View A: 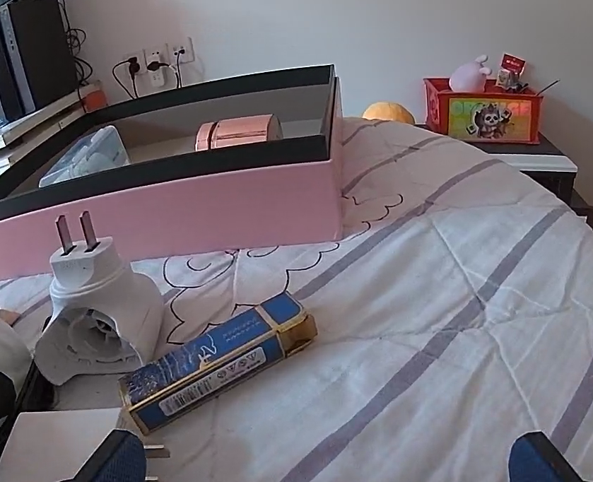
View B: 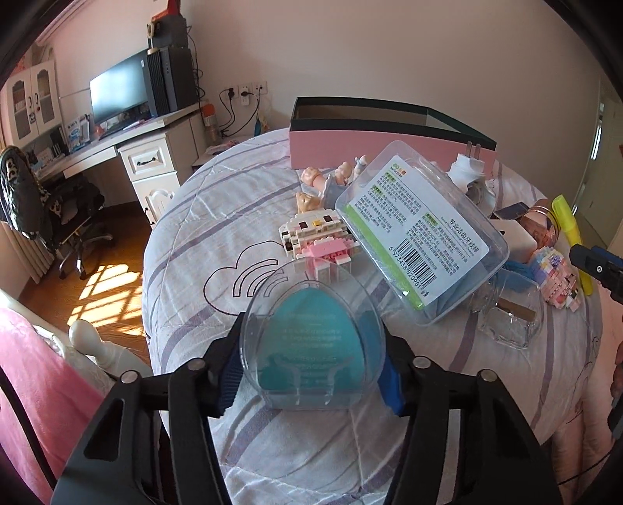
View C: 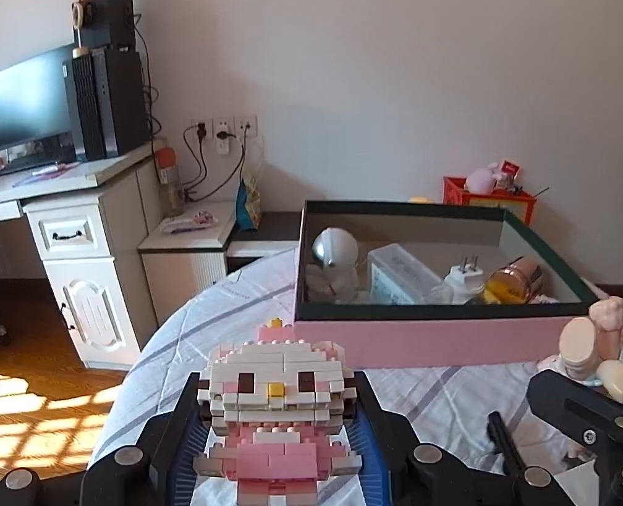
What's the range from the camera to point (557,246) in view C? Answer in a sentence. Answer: I'd estimate 62.0 inches.
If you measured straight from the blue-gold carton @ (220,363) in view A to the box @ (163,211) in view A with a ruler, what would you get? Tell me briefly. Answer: Estimated: 4.5 inches.
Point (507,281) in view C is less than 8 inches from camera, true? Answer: no
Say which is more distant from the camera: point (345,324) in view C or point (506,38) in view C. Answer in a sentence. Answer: I'd go with point (506,38) in view C.
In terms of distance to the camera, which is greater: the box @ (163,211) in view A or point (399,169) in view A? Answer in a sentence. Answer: It would be point (399,169) in view A.
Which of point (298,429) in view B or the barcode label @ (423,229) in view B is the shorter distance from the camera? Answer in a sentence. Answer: Point (298,429) in view B sits closer.
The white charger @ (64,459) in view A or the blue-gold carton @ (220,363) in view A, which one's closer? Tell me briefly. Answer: the white charger
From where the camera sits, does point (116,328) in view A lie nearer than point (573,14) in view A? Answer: yes
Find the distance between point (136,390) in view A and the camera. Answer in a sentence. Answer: That's 5.8 inches.
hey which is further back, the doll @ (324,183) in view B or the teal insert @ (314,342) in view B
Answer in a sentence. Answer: It would be the doll.
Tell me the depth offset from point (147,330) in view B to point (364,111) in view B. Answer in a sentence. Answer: It's 10.8 inches deeper.
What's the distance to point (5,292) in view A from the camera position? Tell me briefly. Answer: About 10.0 inches.
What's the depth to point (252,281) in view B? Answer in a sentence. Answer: It's roughly 5.5 inches from the lens.
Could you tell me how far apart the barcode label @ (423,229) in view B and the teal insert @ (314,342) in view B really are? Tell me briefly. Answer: About 2.8 inches apart.
